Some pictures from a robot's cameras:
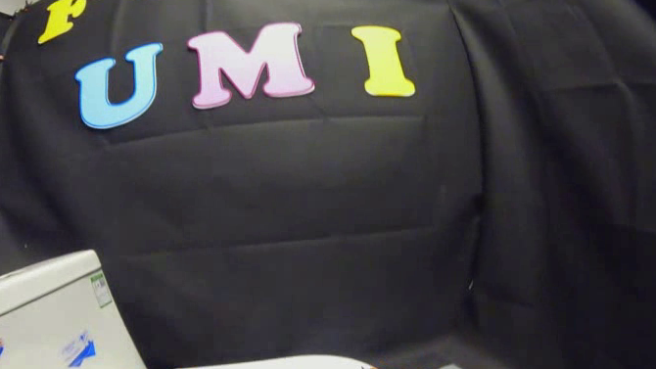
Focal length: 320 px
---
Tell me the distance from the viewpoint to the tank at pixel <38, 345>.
0.226 m
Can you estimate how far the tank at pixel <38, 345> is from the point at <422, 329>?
1.088 m
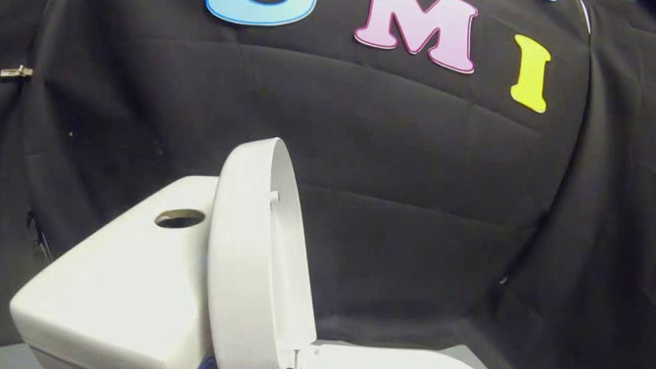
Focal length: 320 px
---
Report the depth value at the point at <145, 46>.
0.673 m
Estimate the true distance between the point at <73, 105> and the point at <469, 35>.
1.149 m
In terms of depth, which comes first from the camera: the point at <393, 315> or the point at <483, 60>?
The point at <483, 60>
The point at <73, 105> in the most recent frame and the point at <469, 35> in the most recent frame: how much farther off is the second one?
0.112 m
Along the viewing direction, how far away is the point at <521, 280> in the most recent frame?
1.046 m
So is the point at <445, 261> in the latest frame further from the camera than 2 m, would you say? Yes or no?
No
